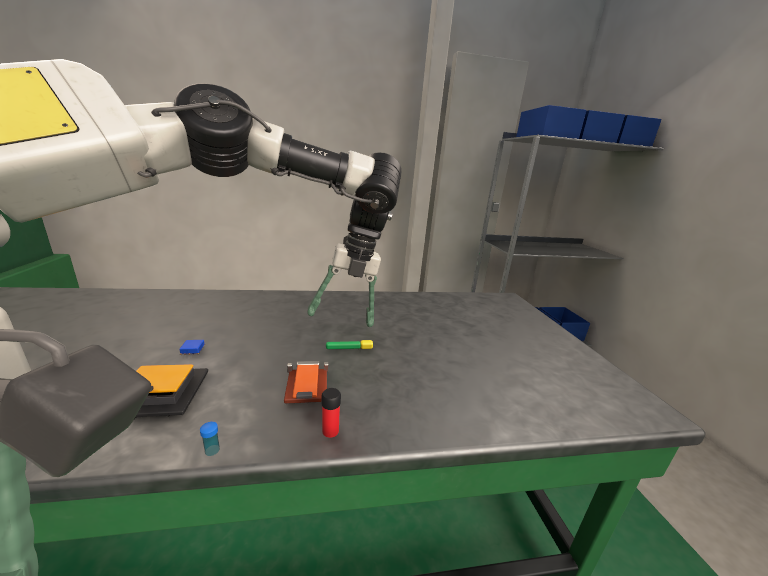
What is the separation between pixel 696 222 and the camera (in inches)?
77.13

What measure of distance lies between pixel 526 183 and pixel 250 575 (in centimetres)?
239.8

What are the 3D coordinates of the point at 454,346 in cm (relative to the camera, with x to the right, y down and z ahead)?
(23.6, 19.6, 106.5)

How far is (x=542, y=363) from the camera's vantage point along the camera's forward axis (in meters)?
1.008

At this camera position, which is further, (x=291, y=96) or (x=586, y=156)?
(x=586, y=156)

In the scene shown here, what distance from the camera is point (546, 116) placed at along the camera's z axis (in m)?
2.025

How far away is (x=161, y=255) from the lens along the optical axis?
2832mm

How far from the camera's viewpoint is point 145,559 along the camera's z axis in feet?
3.687

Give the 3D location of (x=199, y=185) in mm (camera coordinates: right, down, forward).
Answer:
(-1552, -862, 2673)

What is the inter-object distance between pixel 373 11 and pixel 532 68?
4.629 feet

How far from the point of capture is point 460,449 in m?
0.676

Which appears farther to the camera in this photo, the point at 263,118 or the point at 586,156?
the point at 586,156

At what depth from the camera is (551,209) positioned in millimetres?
3241

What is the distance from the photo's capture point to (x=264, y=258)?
298.3cm

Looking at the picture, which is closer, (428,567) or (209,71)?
(428,567)

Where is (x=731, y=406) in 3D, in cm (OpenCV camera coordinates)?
(194.4, 66.3, 177.8)

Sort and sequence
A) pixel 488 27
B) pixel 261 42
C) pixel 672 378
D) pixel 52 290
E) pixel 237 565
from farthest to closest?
pixel 488 27, pixel 261 42, pixel 672 378, pixel 52 290, pixel 237 565

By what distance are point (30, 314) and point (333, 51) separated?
8.262ft

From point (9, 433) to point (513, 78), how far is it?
10.396 ft

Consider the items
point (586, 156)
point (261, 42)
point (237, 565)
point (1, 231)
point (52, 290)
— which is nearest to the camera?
point (1, 231)

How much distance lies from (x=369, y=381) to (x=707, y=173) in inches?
95.51

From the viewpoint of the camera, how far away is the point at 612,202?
2.543 metres

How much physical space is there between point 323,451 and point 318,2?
2999 mm
